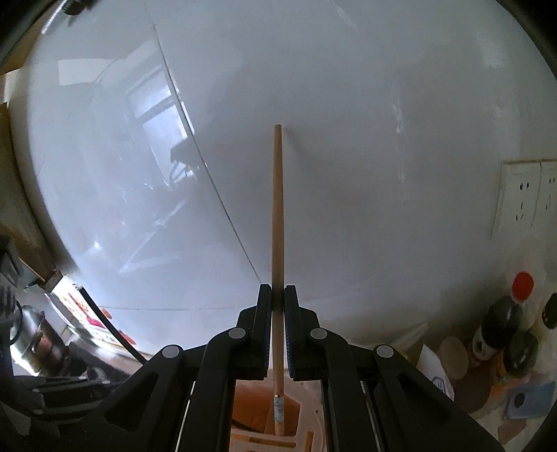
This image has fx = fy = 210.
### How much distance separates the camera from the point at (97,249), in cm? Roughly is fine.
Approx. 25cm

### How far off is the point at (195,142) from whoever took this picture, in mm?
Approx. 163mm

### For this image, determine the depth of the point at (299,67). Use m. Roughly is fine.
Approx. 0.12m

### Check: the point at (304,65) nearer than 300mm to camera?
Yes

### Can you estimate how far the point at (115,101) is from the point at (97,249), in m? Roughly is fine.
Approx. 0.22m

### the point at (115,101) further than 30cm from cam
No

